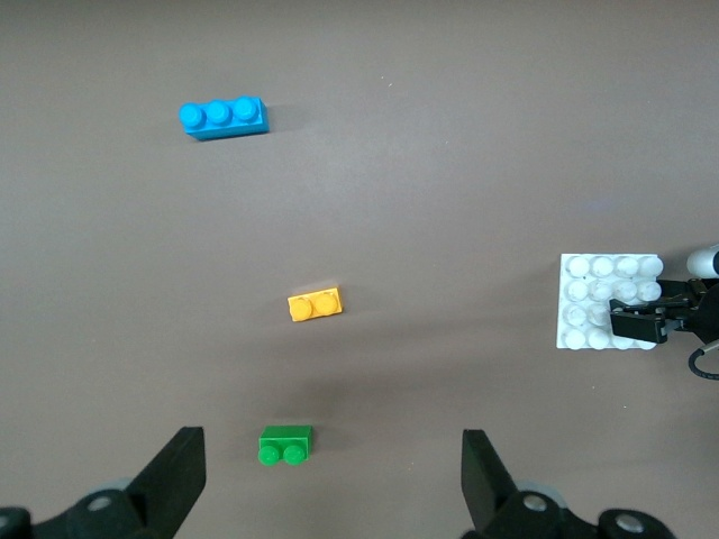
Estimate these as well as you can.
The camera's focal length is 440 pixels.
Q1. If you convert top-origin pixel y to y-up coordinates using y' = height - y, which has the smaller y', the blue three-stud brick located at <218, 118> or the yellow block located at <318, 303>?
A1. the yellow block

Q2. If a grasp were aimed at the exact centre of this view, on which side of the gripper would the blue three-stud brick located at <218, 118> be, right or left?
A2. left

